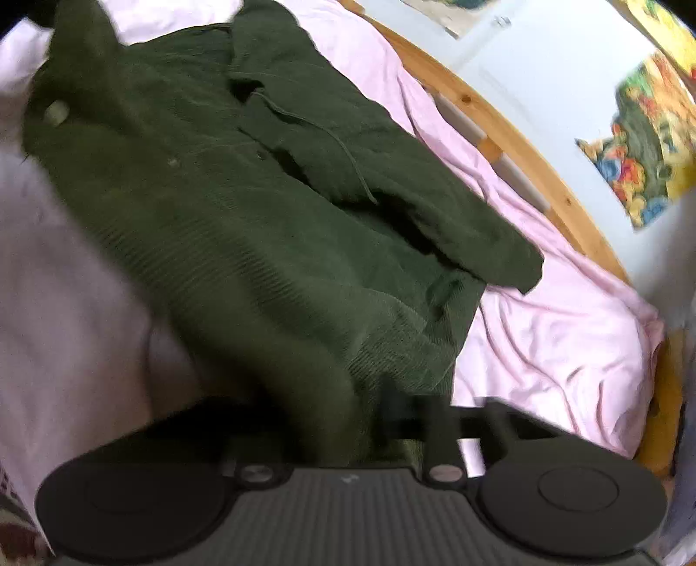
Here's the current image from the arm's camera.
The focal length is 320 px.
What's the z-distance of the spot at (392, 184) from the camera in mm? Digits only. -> 265
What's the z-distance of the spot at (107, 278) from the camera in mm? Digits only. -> 149
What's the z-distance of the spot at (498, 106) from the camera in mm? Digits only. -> 563
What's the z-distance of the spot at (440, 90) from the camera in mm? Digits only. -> 550
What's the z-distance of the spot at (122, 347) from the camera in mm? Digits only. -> 141
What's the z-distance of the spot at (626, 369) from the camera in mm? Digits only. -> 347
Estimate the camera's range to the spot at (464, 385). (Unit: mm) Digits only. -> 287
